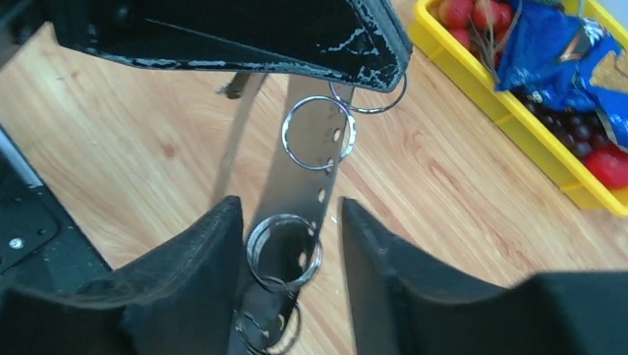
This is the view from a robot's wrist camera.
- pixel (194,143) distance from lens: 45.9cm
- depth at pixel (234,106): 48.2cm
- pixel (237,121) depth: 47.3cm
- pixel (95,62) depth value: 44.7cm
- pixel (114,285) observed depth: 7.2cm
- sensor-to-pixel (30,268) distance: 38.6cm
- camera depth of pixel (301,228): 13.2cm
